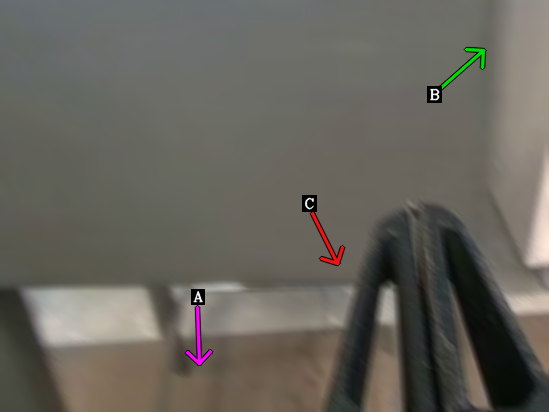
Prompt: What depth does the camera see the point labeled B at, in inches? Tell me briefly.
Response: Around 12.0 in.

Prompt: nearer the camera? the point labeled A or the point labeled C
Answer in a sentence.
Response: The point labeled C is closest.

